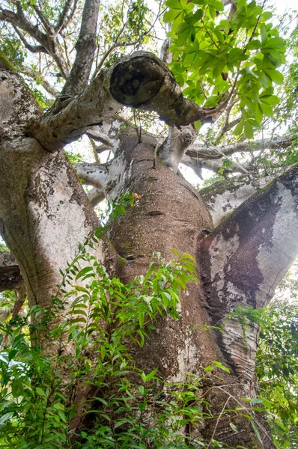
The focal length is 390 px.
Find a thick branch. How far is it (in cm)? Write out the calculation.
Location: (116, 93)
Endpoints: (28, 126), (177, 84)
Apparent size = √((177 - 28)² + (126 - 84)²) = 155 px
Actual size ≈ 114.1 cm
Depth = focal length · actual size / apparent size = 390 · 114.1 / 155 = 287.1 cm
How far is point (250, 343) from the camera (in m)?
3.242
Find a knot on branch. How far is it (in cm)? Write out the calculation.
Location: (137, 79)
Endpoints: (114, 98), (159, 60)
Apparent size = √((159 - 114)² + (98 - 60)²) = 59 px
Actual size ≈ 40.3 cm
Depth = focal length · actual size / apparent size = 390 · 40.3 / 59 = 266.4 cm
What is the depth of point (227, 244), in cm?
364.9
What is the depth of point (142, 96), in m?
2.799
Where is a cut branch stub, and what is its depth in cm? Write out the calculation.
Location: (153, 90)
Endpoints: (114, 66), (204, 120)
Apparent size = √((204 - 114)² + (120 - 66)²) = 105 px
Actual size ≈ 73.4 cm
Depth = focal length · actual size / apparent size = 390 · 73.4 / 105 = 272.6 cm
